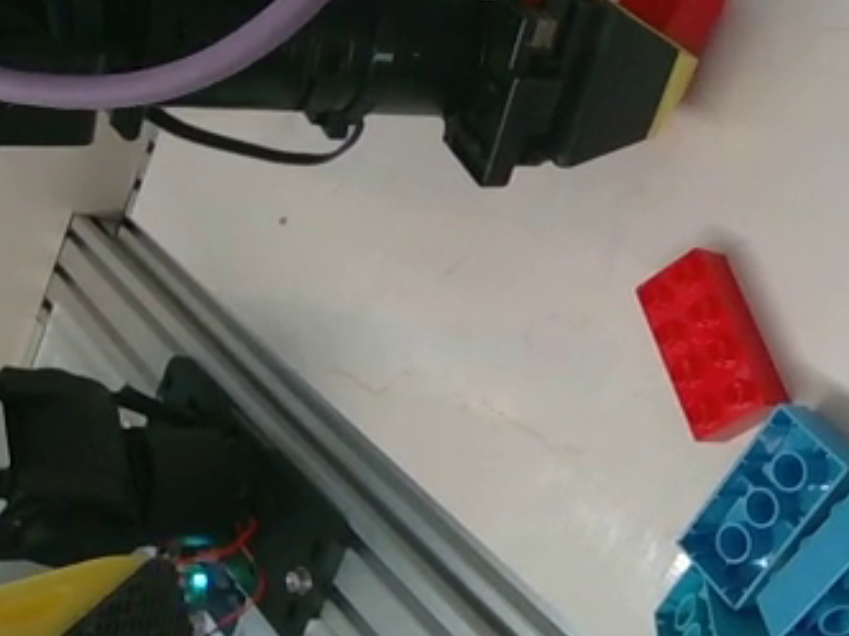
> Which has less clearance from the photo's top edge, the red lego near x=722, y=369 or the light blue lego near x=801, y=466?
the red lego
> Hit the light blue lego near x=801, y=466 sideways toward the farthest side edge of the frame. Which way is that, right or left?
left
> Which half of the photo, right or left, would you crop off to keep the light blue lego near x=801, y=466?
left
